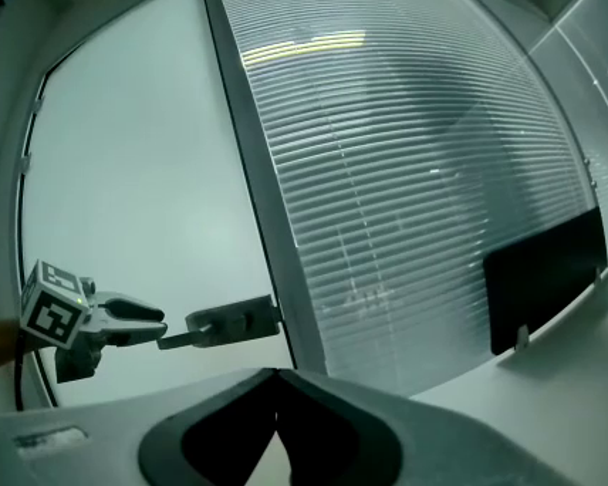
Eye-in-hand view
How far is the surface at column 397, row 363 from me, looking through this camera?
0.396m

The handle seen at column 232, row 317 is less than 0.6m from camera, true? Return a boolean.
true

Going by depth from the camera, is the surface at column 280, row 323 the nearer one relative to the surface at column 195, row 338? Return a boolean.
false

